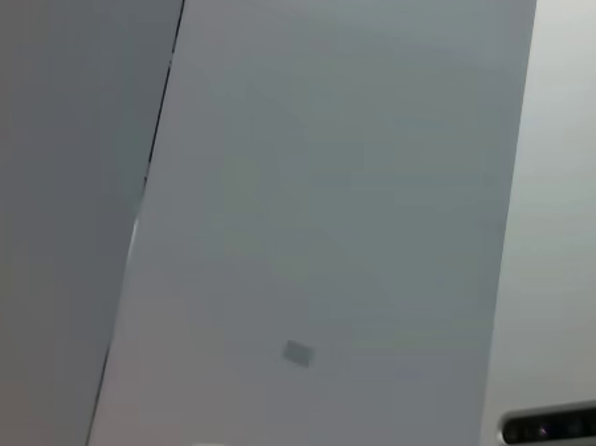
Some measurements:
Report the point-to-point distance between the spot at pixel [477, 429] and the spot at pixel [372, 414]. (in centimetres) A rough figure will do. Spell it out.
Eleven centimetres

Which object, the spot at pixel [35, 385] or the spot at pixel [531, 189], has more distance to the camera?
The spot at pixel [531, 189]

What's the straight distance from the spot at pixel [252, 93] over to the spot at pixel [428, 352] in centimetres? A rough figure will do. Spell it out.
Thirty-five centimetres

